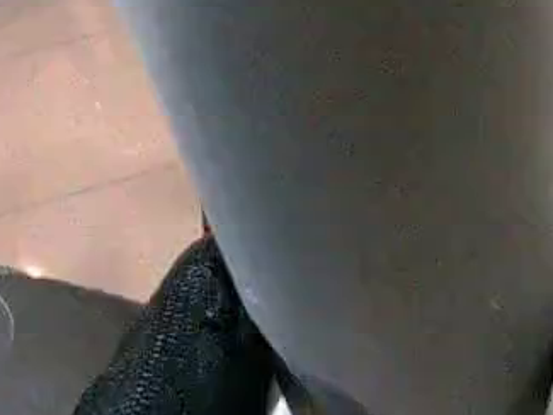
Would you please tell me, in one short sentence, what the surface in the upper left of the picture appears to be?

It appears to be a tiled floor in a pinkish-beige shade.

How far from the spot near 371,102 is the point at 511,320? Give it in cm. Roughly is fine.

3

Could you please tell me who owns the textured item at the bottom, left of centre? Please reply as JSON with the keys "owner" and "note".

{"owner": null, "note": "I can't tell who owns it from the photo."}

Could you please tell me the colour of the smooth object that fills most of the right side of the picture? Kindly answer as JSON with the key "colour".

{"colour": "grey"}

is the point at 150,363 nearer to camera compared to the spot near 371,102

No.

